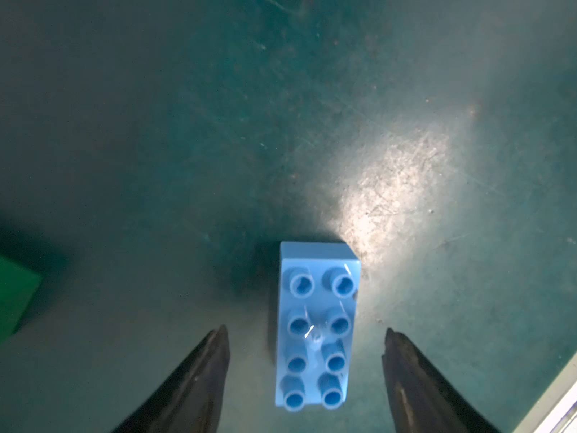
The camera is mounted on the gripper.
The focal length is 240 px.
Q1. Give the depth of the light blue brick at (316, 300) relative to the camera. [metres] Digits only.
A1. 0.094

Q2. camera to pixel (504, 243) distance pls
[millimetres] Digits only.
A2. 114

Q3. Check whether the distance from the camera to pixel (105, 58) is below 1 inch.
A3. no

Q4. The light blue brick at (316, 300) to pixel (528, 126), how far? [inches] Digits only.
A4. 4.8

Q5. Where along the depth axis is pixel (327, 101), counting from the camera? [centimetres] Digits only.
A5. 9.5

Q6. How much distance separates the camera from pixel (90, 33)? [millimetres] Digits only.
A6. 87

